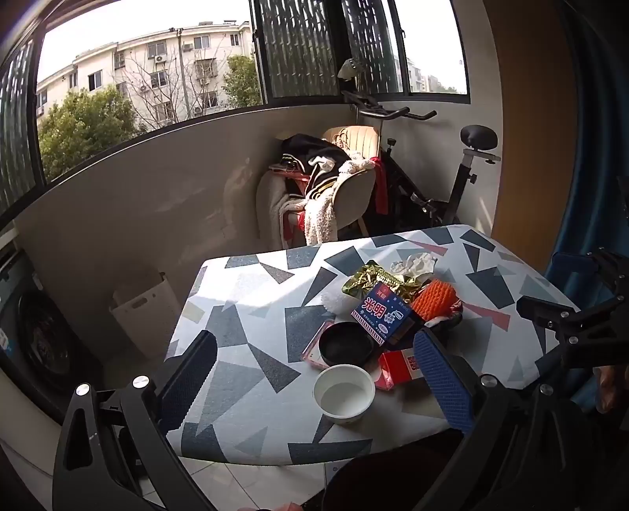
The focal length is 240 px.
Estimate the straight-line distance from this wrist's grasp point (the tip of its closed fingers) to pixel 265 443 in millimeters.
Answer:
283

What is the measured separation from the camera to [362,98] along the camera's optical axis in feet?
4.013

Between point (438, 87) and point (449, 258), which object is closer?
point (449, 258)

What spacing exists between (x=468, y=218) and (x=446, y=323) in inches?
52.00

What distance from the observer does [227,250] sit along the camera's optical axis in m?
1.353

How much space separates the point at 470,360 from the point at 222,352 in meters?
0.469

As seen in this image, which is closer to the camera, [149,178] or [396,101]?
[149,178]

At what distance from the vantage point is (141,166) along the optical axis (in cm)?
86.8

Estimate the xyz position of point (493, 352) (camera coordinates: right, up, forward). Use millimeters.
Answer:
(335, -168, 333)

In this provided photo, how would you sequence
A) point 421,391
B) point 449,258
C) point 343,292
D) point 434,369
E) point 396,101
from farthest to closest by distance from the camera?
point 396,101
point 449,258
point 343,292
point 421,391
point 434,369

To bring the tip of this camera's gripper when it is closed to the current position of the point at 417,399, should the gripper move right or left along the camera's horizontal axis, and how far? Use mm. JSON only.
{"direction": "right", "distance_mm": 162}

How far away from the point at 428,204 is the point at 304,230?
2.025 feet

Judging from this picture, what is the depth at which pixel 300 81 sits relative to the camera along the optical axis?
1.434 m

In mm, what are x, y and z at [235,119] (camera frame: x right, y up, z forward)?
(-415, 762, 1091)

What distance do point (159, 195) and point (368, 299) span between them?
1.098 metres

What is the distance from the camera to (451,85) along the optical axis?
1.041 m

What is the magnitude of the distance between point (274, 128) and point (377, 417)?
4.712 ft

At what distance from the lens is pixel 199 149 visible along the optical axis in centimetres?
103.5

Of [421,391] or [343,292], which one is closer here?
[421,391]

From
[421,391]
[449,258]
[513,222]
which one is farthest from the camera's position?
[513,222]

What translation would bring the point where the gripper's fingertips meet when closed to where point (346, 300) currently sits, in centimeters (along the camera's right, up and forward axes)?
(6.5, -4.0, 32.4)

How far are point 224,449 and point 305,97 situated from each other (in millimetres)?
1859

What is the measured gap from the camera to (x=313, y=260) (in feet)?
2.236

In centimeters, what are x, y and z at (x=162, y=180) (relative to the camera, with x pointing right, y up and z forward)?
(-73.2, 39.3, 96.9)

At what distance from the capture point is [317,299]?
54.2 centimetres

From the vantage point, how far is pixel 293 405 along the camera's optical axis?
0.330 meters

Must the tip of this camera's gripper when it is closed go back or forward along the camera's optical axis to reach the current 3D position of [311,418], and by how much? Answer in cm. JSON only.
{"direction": "forward", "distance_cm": 18.0}
